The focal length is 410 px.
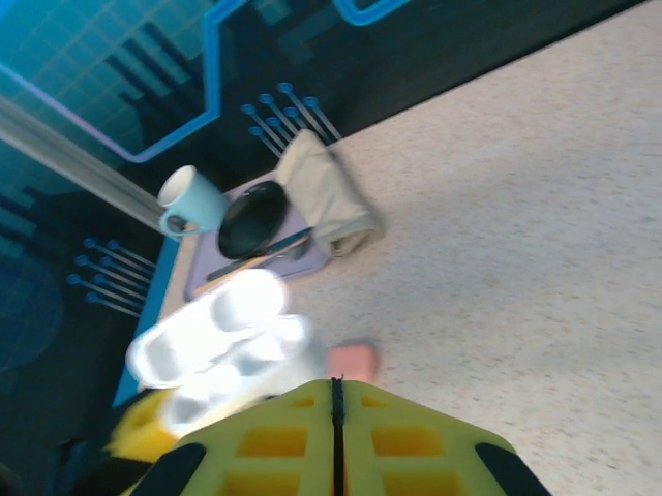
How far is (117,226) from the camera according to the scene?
0.79m

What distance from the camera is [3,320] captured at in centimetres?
59.2

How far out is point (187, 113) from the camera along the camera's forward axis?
2.128ft

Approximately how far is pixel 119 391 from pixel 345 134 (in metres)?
0.58

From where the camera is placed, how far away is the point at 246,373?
13.9 centimetres

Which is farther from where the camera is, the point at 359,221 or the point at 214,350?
the point at 359,221

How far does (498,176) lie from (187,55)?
448 millimetres

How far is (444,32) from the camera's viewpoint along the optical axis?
51.6cm

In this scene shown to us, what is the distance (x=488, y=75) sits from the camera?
0.55m

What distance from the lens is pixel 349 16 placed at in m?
0.51

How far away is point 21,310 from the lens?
61.4 centimetres

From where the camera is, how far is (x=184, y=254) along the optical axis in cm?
77.0

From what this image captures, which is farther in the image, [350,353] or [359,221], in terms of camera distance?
[359,221]

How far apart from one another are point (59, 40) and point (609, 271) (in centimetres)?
72.4

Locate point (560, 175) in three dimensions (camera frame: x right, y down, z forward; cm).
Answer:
(23.8, -8.1, 41.9)

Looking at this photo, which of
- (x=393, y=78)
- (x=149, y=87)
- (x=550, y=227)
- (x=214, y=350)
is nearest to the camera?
(x=214, y=350)

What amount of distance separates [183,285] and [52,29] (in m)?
0.42

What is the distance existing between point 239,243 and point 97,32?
13.77 inches

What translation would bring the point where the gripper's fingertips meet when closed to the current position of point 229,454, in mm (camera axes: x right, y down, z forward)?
(-17, -4, -32)

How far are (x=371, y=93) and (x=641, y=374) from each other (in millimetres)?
475

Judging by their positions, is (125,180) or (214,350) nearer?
(214,350)

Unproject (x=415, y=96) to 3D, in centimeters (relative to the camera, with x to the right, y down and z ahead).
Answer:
(12.2, -23.0, 59.7)

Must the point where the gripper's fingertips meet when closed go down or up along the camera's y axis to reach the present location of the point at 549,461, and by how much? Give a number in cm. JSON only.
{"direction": "down", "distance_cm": 12.7}

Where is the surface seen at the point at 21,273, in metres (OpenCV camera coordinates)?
(-0.488, 0.033, 0.628)

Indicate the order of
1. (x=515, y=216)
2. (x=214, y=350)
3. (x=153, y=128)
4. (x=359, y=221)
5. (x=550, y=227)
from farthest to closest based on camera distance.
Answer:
(x=153, y=128) > (x=359, y=221) > (x=515, y=216) > (x=550, y=227) > (x=214, y=350)

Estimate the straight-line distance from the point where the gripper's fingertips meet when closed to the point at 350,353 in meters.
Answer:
0.35

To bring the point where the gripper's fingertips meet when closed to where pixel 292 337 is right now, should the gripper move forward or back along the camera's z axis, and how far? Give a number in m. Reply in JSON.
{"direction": "forward", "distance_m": 0.050}
